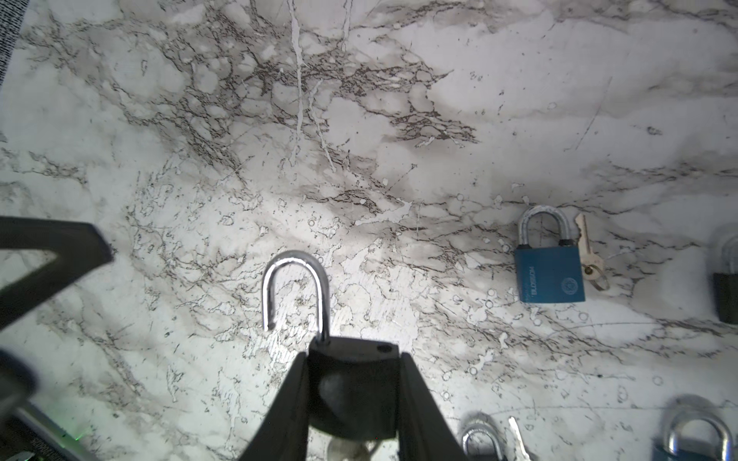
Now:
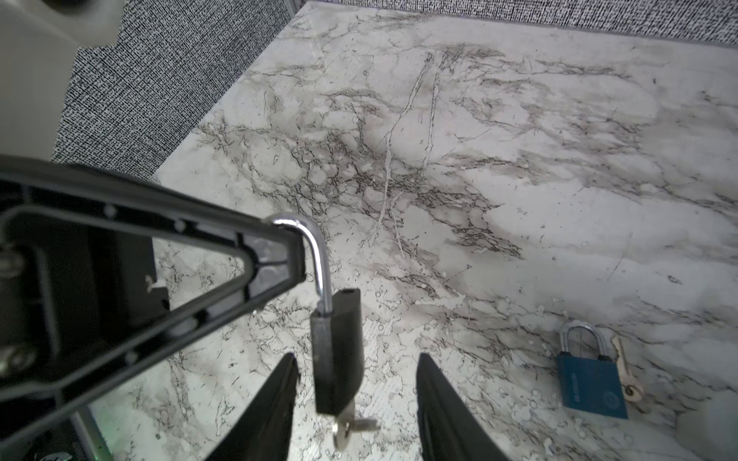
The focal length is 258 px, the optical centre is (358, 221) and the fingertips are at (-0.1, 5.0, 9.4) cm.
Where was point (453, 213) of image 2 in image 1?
[389, 97]
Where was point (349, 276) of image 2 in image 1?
[274, 208]
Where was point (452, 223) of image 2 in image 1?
[389, 112]
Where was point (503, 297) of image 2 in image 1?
[455, 195]
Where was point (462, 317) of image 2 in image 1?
[409, 228]
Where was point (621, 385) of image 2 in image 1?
[581, 266]
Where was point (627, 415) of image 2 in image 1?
[584, 297]
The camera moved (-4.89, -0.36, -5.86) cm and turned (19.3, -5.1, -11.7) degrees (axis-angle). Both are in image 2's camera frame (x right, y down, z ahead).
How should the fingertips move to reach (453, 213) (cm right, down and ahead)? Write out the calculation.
In image 1: (389, 97)
Lens distortion: small
Without the rotation = (389, 97) rotated by (-19.3, 5.1, 11.7) degrees = (423, 201)
Disparity in x = 423 − 453 = -30 px
Pixels from centre = 423 − 358 = 65 px
Depth = (focal length × move right − pixels from centre × move ahead) ÷ disparity = (258 × (-4.89) − 65 × (-5.86)) ÷ (-30) = (-1261.62 − (-380.9)) ÷ (-30) = -880.72 ÷ (-30) = 29.4 cm
Right of the camera = (x − centre x) × depth ÷ focal length = (453 − 358) × 29.4 ÷ 258 = 10.8 cm
Down from the camera = (y − centre y) × depth ÷ focal length = (213 − 221) × 29.4 ÷ 258 = -0.9 cm
From the fingertips = (right, down, depth) − fingertips = (10.8, -0.9, 29.4) − (-0.1, 5.0, 9.4) = (10.9, -5.9, 20.0) cm
If I closed now, would that point be between the fingertips? no
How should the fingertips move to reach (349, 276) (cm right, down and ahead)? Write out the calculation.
In image 1: (274, 208)
Lens distortion: small
Without the rotation = (274, 208) rotated by (-19.3, 5.1, 11.7) degrees = (292, 281)
Disparity in x = 292 − 349 = -57 px
Pixels from centre = 292 − 358 = -66 px
Depth = (focal length × move right − pixels from centre × move ahead) ÷ disparity = (258 × (-4.89) − (-66) × (-5.86)) ÷ (-57) = (-1261.62 − 386.76) ÷ (-57) = -1648.38 ÷ (-57) = 28.9 cm
Right of the camera ≈ -1.0 cm
Down from the camera ≈ 5.8 cm
From the fingertips = (right, down, depth) − fingertips = (-1.0, 5.8, 28.9) − (-0.1, 5.0, 9.4) = (-0.9, 0.8, 19.5) cm
If I closed now, would that point be between the fingertips? no
